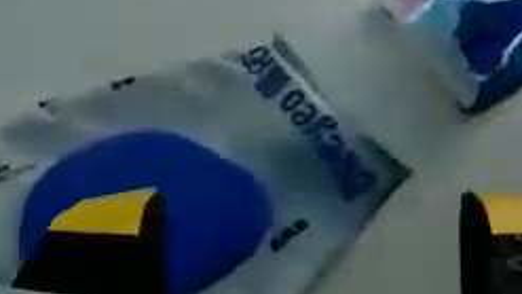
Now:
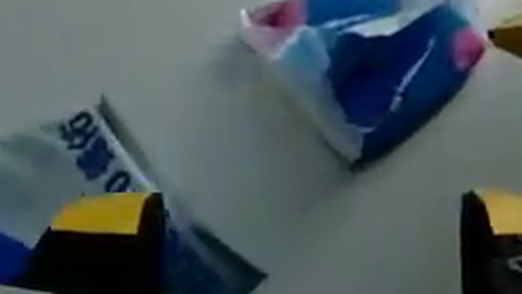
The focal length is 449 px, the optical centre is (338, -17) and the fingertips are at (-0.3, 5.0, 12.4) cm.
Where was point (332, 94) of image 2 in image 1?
[458, 47]
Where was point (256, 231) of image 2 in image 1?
[402, 146]
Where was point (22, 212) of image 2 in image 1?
[206, 122]
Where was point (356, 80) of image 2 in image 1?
[475, 42]
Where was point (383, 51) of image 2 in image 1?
[496, 21]
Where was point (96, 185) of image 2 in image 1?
[271, 102]
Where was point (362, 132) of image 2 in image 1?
[478, 80]
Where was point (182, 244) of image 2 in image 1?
[347, 149]
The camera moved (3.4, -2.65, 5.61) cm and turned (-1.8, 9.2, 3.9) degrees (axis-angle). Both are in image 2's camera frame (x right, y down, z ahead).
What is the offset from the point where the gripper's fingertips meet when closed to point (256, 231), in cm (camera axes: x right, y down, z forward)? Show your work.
Same point in image 1: (402, 146)
Lens distortion: too large to triangulate
Estimated depth ≈ 17.1 cm
Right of the camera ≈ -3.5 cm
Down from the camera ≈ 10.7 cm
From the fingertips = (right, down, depth) − fingertips = (-3.5, 10.7, 17.1) − (-0.3, 5.0, 12.4) = (-3.2, 5.7, 4.7) cm
If I closed now, would that point be between the fingertips? no
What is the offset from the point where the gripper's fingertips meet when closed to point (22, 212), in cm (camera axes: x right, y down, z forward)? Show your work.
Same point in image 1: (206, 122)
Lens distortion: too large to triangulate
Estimated depth ≈ 13.3 cm
Right of the camera ≈ -13.1 cm
Down from the camera ≈ 9.5 cm
From the fingertips = (right, down, depth) − fingertips = (-13.1, 9.5, 13.3) − (-0.3, 5.0, 12.4) = (-12.8, 4.5, 0.9) cm
If I closed now, would that point be between the fingertips? no
